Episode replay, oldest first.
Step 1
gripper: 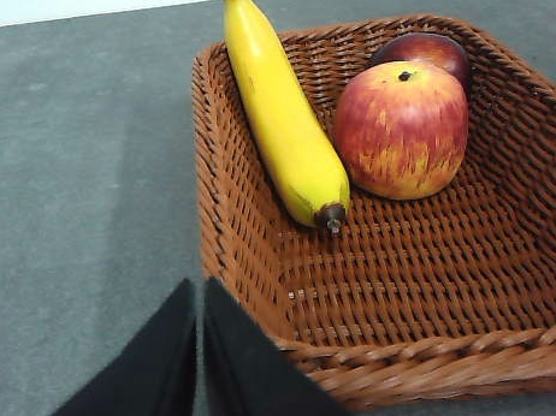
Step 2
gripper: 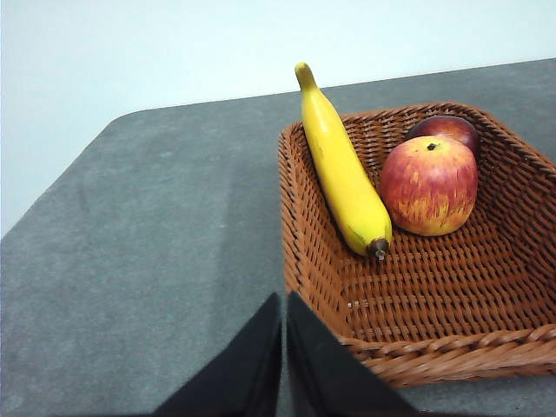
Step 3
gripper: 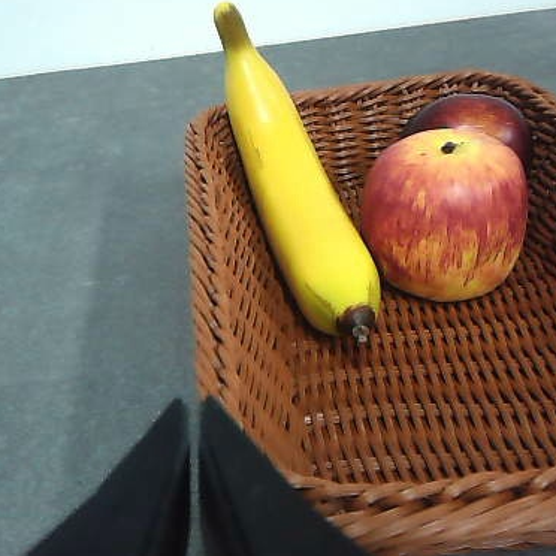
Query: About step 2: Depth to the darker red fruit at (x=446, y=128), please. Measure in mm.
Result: It's roughly 328 millimetres from the lens.
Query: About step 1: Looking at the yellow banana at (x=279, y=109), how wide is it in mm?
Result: roughly 38 millimetres
